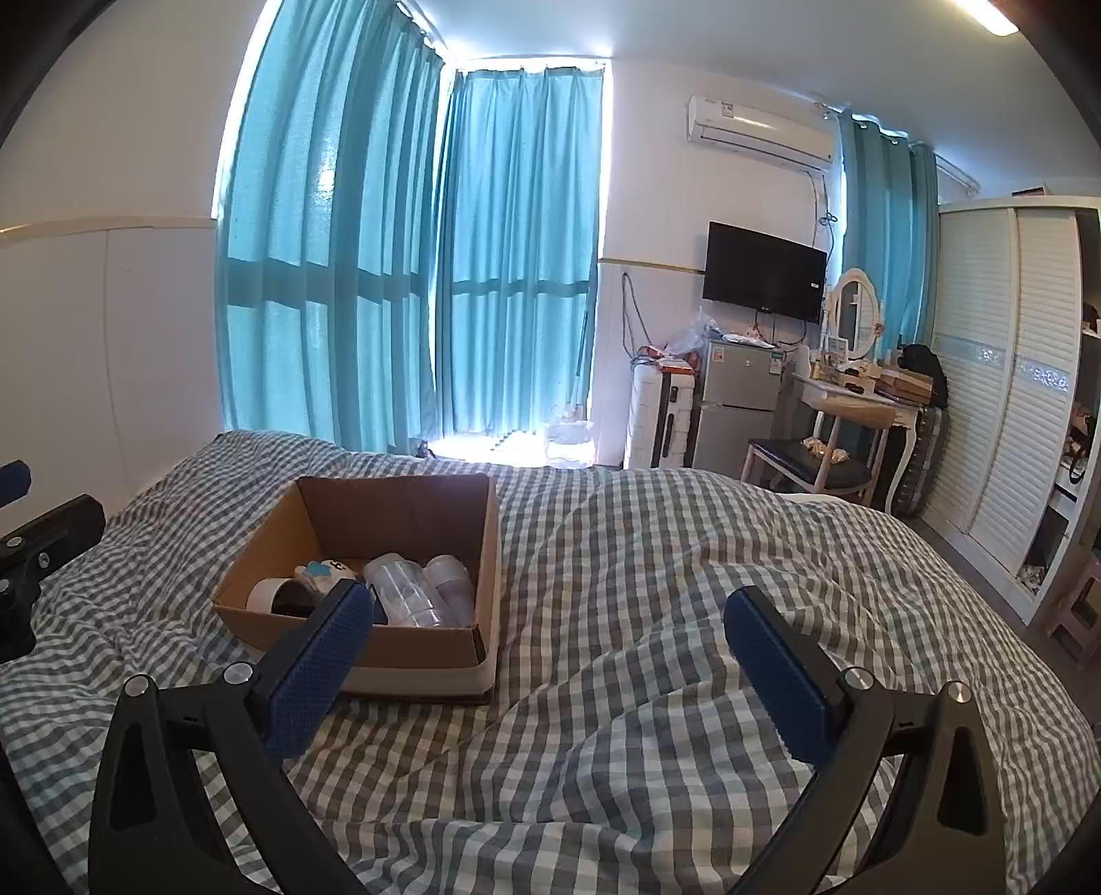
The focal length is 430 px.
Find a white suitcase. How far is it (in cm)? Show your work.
Position in the image: (659, 418)
Endpoints: (629, 415), (690, 421)
Size in pixels = sqrt((690 - 629)^2 + (421 - 415)^2) = 61 px
Physical size: about 28.9 cm
Distance = focal length * physical size / size in pixels = 430 * 28.9 / 61 = 203.7 cm
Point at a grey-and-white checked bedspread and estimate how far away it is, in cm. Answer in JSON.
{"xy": [621, 759], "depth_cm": 18.7}
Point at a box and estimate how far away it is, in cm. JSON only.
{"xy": [418, 517], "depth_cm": 41.7}
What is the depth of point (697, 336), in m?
1.96
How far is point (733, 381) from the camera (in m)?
1.84
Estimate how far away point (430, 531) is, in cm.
42.6
